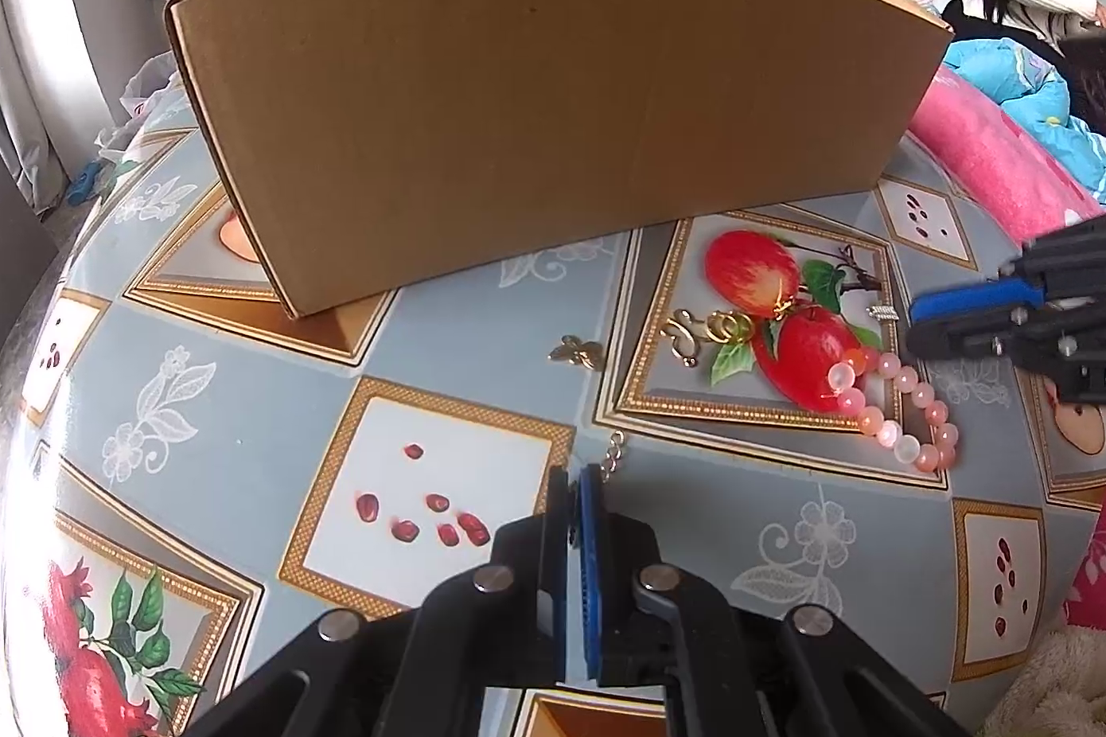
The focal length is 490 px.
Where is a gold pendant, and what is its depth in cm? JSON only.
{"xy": [712, 330], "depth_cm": 16.9}
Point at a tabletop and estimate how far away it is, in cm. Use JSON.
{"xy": [485, 325], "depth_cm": 16.3}
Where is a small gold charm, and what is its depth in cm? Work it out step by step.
Location: (577, 352)
Edges: (555, 346), (604, 358)
Size in the image = sqrt((604 - 555)^2 + (358 - 346)^2) = 50 px
Actual size ≈ 1.6 cm
Depth = focal length * actual size / size in the image = 490 * 1.6 / 50 = 15.7 cm
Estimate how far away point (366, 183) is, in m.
0.128
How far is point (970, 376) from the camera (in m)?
0.171
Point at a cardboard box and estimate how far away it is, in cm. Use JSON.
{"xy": [549, 110], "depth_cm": 13.3}
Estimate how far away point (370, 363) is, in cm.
15.1
